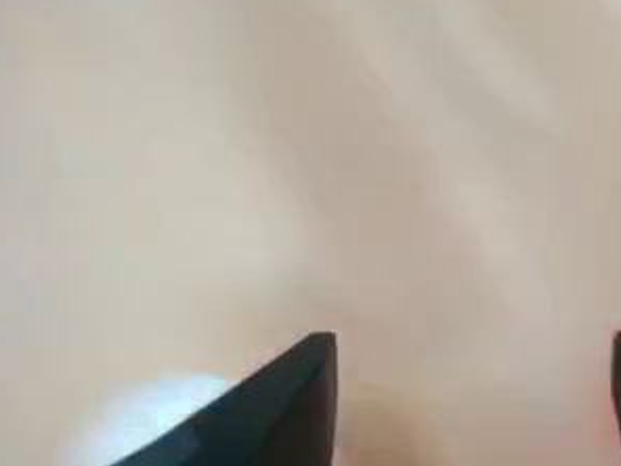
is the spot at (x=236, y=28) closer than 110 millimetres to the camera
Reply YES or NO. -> NO
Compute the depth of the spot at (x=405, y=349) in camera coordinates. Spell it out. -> two hundred twelve millimetres
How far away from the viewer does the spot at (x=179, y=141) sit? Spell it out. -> two hundred forty-one millimetres
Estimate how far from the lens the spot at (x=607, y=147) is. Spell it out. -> two hundred twenty-two millimetres
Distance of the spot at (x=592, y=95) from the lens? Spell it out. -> two hundred twenty-eight millimetres
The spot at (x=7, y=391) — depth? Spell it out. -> two hundred twenty-three millimetres
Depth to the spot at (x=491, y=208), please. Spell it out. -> two hundred twenty-one millimetres
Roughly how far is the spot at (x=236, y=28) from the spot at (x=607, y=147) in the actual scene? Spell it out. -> one hundred thirty-seven millimetres
